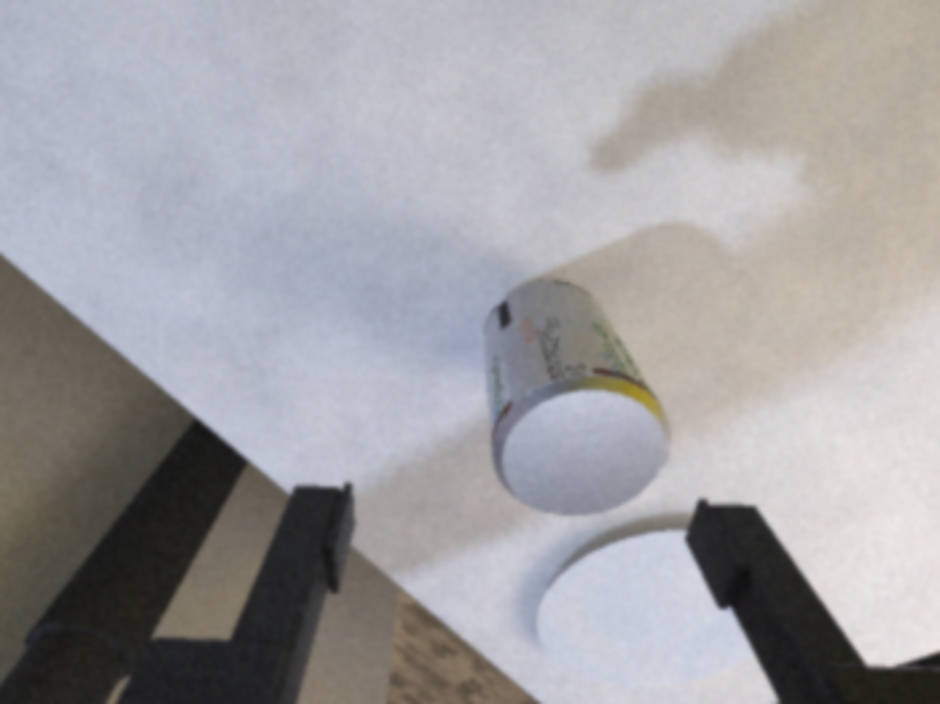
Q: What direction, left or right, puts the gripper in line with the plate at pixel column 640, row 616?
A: Right, that's it.
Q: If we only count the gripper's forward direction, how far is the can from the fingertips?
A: 69 millimeters.
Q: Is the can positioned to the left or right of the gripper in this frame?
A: Should be right.
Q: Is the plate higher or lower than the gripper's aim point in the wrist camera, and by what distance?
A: Just 300 millimeters down.
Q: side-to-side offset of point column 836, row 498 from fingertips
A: Looks like 255 millimeters right.
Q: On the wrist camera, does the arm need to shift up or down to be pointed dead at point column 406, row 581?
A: Looks like down.
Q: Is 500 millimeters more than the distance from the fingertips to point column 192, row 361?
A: Yes
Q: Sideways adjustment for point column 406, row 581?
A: Maybe 59 millimeters left.
